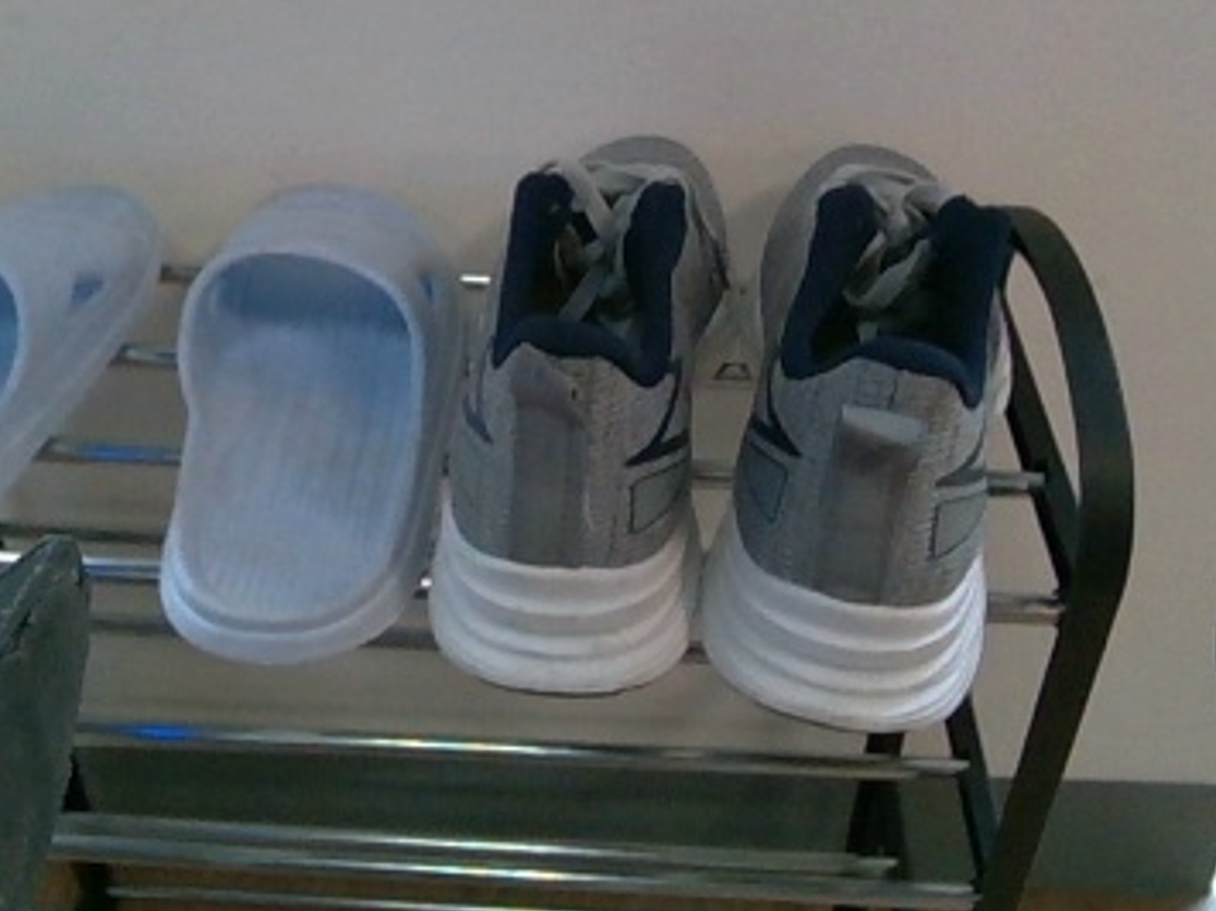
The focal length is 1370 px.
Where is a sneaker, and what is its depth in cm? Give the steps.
Position in the image: (563, 577)
Endpoints: (462, 394), (686, 427)
Apparent size = √((686 - 462)² + (427 - 394)²) = 226 px
Real size ≈ 6.8 cm
Distance = focal length · real size / apparent size = 1370 · 6.8 / 226 = 41.2 cm
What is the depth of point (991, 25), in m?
0.537
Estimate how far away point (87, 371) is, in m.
0.491
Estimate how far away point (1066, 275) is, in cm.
44.5
